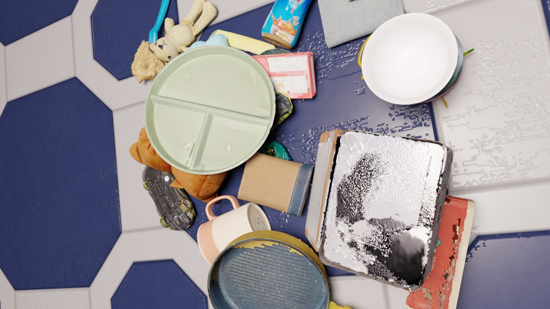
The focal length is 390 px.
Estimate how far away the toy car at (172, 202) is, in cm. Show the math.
Opposite edges: (148, 166), (178, 230)
Real span ~ 14.2 cm
Span in pixels = sqrt((178 - 148)**2 + (230 - 166)**2) = 71 px
Depth = focal length * real span / span in pixels = 390 * 14.2 / 71 = 78.0 cm
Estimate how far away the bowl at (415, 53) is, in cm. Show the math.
Opposite edges: (360, 58), (458, 58)
Real span ~ 13.2 cm
Span in pixels = 458 - 360 = 98 px
Depth = focal length * real span / span in pixels = 390 * 13.2 / 98 = 52.5 cm
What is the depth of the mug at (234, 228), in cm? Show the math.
Opposite edges: (198, 246), (262, 210)
Real span ~ 13.1 cm
Span in pixels = sqrt((262 - 198)**2 + (246 - 210)**2) = 73 px
Depth = focal length * real span / span in pixels = 390 * 13.1 / 73 = 70.0 cm
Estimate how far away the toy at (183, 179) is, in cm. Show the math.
Opposite edges: (133, 143), (218, 190)
Real span ~ 18.1 cm
Span in pixels = sqrt((218 - 133)**2 + (190 - 143)**2) = 97 px
Depth = focal length * real span / span in pixels = 390 * 18.1 / 97 = 72.8 cm
